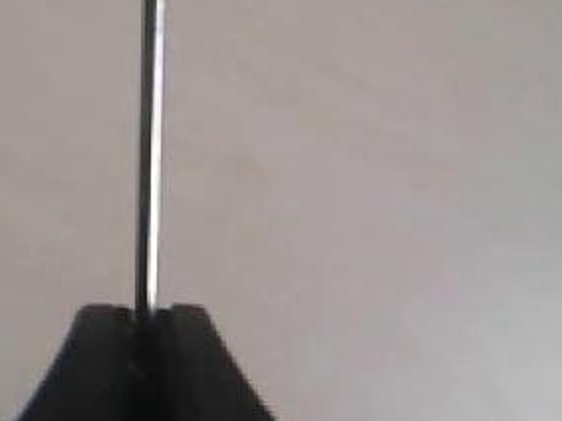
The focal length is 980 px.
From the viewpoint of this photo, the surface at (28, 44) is 32.0 centimeters away.
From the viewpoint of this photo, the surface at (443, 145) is 39.2 centimeters away.
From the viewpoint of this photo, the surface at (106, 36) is 33.2 centimeters away.
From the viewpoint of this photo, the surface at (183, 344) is 10.5 centimeters away.
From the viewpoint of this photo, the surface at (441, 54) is 39.1 centimeters away.
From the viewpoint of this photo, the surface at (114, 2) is 33.3 centimeters away.
